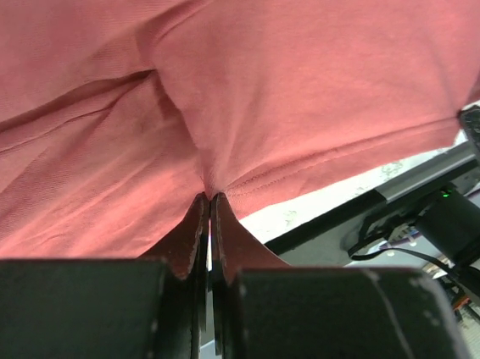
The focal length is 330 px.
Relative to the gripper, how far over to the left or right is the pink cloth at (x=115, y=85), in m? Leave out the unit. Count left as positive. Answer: +0.036
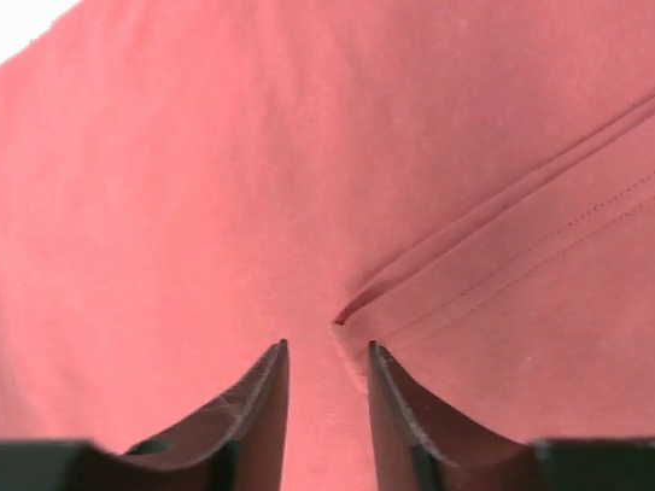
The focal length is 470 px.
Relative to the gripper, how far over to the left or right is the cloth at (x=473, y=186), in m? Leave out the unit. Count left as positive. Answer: -0.050
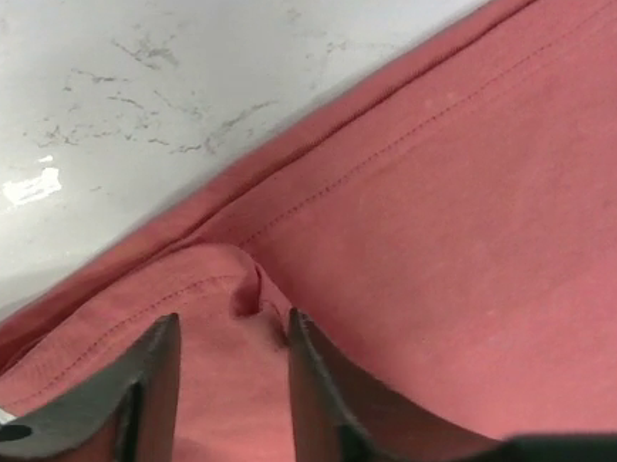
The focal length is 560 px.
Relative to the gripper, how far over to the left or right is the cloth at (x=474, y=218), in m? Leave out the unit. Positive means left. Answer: -0.083
